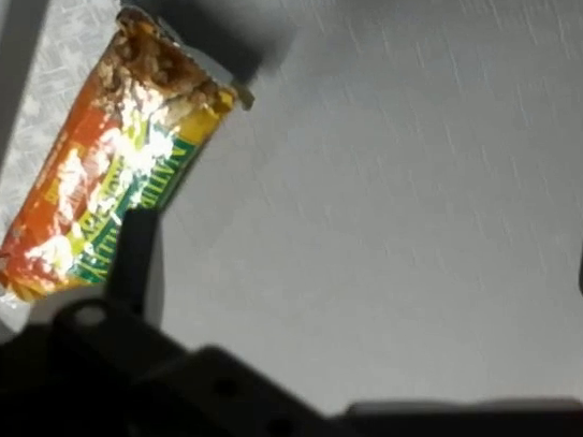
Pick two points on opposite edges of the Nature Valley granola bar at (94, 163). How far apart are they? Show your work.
Real size ≈ 4.0 cm
Opposite edges: (55, 142), (165, 202)
Size in the image = √((165 - 55)² + (202 - 142)²) = 125 px
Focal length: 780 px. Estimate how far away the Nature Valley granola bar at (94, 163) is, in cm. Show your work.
Depth = focal length · real size / size in the image = 780 · 4.0 / 125 = 25.0 cm
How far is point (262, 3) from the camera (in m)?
0.244
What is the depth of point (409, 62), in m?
0.247
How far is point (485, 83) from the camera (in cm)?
24.7
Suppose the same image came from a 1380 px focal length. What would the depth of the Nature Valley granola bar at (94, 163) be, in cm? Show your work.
Depth = focal length · real size / size in the image = 1380 · 4.0 / 125 = 44.2 cm
